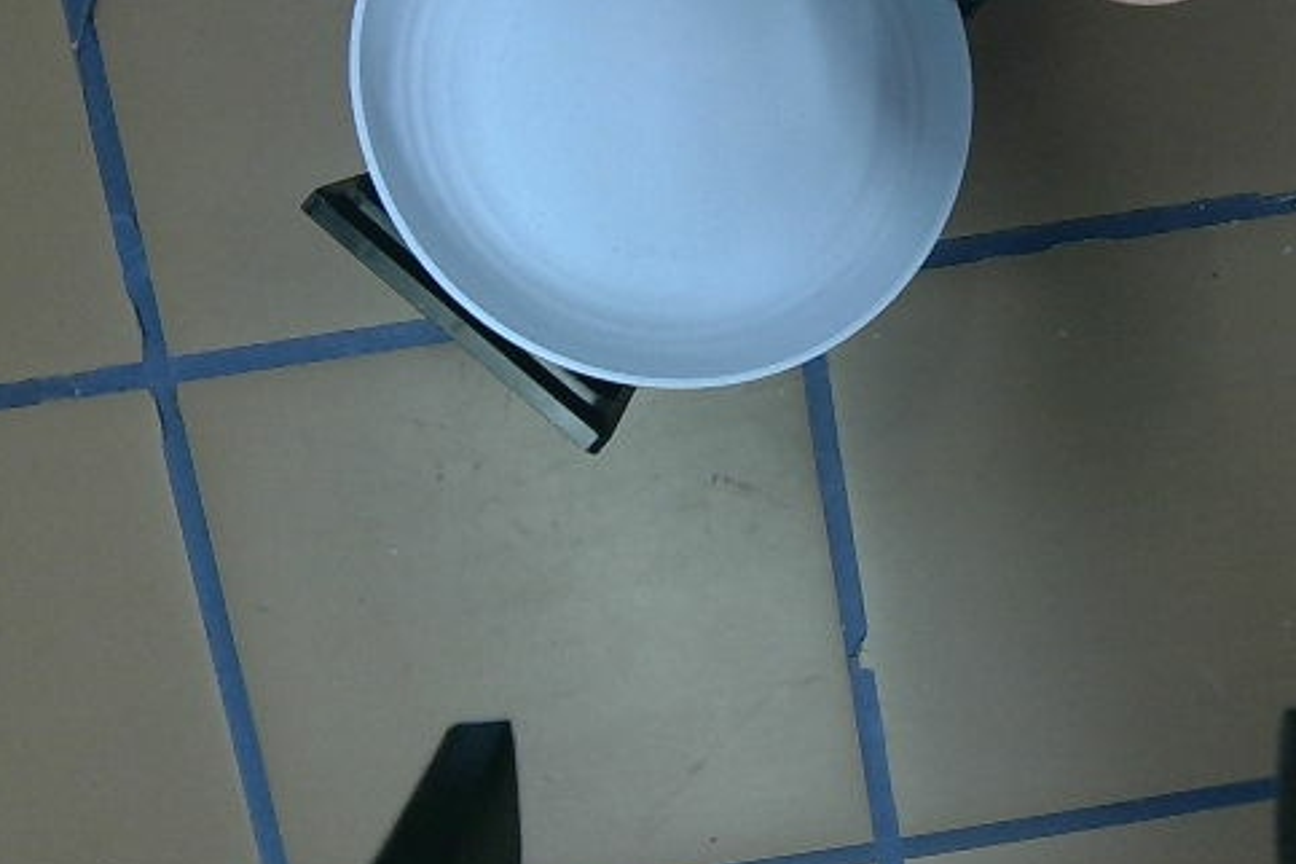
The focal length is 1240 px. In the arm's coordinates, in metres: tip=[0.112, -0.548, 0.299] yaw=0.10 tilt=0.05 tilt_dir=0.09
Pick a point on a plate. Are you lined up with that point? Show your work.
Plate: at (664, 79)
Where the gripper would land: (786, 359)
Gap right in the picture ≈ -0.042 m
Gap up in the picture ≈ 0.107 m
Picture right, in the arm's axes = (cos(yaw), sin(yaw)) = (cos(0.10), sin(0.10)) = (0.995, 0.100)
Picture up, in the arm's axes = (-sin(yaw), cos(yaw)) = (-0.100, 0.995)
Move = gap right · picture right + gap up · picture up = -0.042 · (0.995, 0.100) + 0.107 · (-0.100, 0.995) = (-0.052, 0.102) m
New position = tip + move = (0.112, -0.548) + (-0.052, 0.102) = (0.060, -0.446) m
Length of the move = √((-0.052)² + 0.102²) = 0.114 m
Lined up (within 0.02 m)? 0.114 ≥ 0.02, so no
